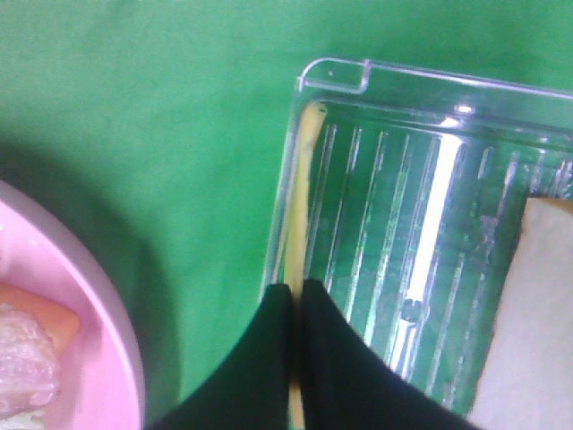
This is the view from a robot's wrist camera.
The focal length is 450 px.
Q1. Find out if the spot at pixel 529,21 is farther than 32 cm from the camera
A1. No.

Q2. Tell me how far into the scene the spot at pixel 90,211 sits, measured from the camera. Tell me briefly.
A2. Maybe 19.7 cm.

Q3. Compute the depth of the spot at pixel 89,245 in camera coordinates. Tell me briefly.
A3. Estimated at 20.0 cm.

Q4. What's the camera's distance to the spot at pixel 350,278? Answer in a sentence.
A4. The depth is 20.3 cm.

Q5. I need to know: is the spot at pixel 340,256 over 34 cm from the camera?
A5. No.

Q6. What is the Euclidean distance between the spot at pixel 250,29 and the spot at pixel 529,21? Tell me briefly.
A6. Estimated: 11.2 cm.

